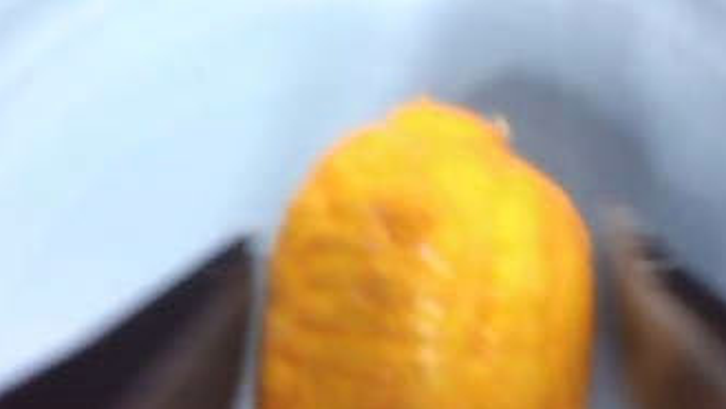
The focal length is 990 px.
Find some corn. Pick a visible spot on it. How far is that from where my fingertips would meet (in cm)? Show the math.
Where the fingertips would meet: at (438, 255), depth ≈ 13.4 cm
Corn: at (422, 357), depth ≈ 10.2 cm
Ahead = object depth − fingertip depth = 10.2 − 13.4 = -3.2 cm
Right of the fingertips ≈ -0.2 cm
Down from the fingertips ≈ 0.4 cm
Total distance = √(ahead² + right² + down²) = √((-3.2)² + (-0.2)² + 0.4²) = 3.2 cm
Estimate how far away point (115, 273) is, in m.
0.15
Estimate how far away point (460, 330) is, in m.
0.10
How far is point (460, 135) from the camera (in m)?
0.12
